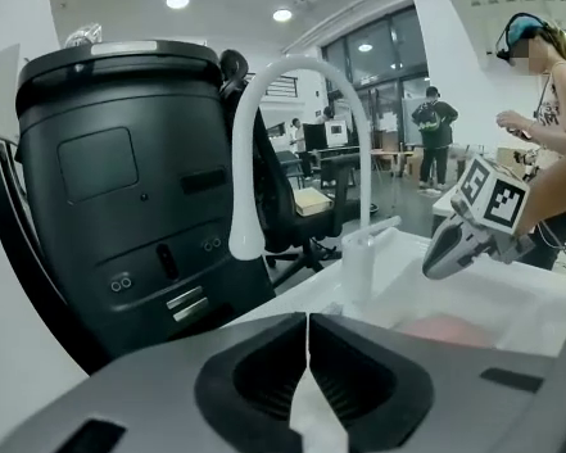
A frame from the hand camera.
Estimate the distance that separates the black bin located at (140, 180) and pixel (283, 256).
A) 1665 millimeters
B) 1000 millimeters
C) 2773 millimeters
B) 1000 millimeters
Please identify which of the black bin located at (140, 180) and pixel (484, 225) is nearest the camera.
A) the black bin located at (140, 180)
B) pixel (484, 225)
B) pixel (484, 225)
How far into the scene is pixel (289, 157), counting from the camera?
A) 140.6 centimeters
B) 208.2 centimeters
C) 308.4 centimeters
C) 308.4 centimeters
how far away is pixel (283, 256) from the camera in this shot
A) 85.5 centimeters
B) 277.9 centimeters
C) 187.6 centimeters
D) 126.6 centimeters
D) 126.6 centimeters
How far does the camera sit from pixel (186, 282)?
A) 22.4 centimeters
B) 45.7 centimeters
B) 45.7 centimeters
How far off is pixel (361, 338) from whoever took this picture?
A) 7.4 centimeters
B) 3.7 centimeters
A) 7.4 centimeters
